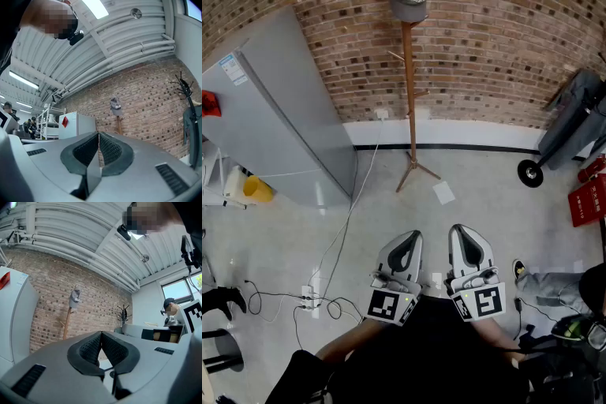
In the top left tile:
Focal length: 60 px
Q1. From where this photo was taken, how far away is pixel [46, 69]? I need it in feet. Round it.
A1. 4 feet

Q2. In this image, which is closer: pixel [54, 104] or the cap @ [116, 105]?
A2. the cap @ [116, 105]

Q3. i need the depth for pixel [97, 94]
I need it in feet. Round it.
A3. 5 feet

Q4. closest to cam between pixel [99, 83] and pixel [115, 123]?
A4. pixel [115, 123]

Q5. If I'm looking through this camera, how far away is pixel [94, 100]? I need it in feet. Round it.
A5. 5 feet

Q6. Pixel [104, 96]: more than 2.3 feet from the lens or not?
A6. yes

